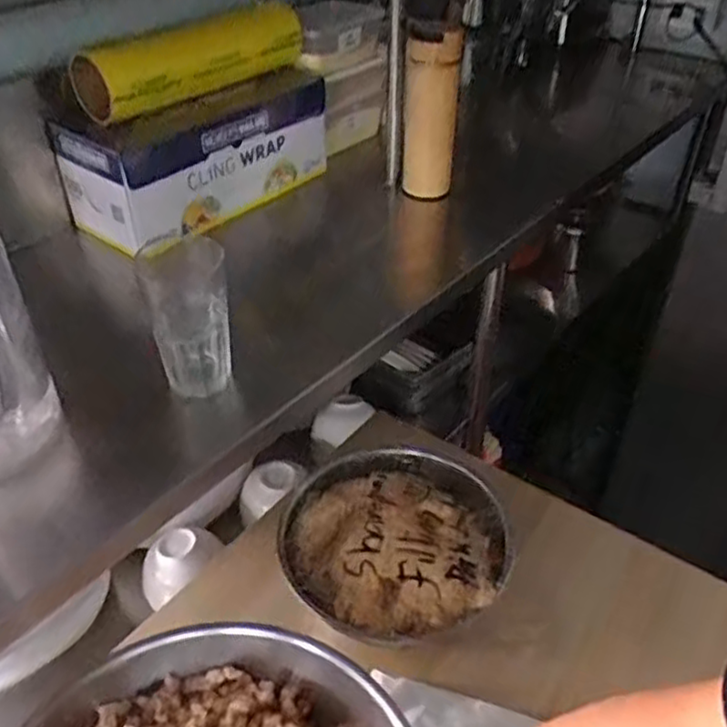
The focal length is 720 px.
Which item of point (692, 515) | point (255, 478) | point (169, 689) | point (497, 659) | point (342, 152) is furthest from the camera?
point (692, 515)

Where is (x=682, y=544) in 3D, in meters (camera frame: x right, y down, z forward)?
(0.651, 0.369, 1.458)

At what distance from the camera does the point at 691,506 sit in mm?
1394

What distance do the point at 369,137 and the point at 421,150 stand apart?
0.631 ft

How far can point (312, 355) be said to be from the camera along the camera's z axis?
106.8 centimetres

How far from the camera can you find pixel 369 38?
3.579ft

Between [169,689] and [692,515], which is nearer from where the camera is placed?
[169,689]

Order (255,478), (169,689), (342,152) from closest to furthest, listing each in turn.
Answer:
(169,689), (255,478), (342,152)

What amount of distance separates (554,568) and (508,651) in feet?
0.317

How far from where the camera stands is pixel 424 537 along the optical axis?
2.146 feet

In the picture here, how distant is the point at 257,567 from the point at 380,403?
0.425 metres

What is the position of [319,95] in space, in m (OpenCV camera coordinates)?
(-0.063, -0.383, 1.021)

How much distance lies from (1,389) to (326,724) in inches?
14.60

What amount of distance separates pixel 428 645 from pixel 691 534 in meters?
0.978

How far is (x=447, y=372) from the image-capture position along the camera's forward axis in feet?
3.661

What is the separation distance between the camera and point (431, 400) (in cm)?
108.6

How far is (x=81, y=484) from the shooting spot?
2.208 ft

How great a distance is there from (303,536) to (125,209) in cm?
45.6

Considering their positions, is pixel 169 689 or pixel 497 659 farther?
pixel 497 659

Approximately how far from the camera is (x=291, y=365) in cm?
107.6

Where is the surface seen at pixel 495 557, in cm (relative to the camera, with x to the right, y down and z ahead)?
(12.0, 17.7, 65.4)

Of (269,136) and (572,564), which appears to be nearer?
(572,564)

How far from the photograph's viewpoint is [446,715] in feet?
1.997
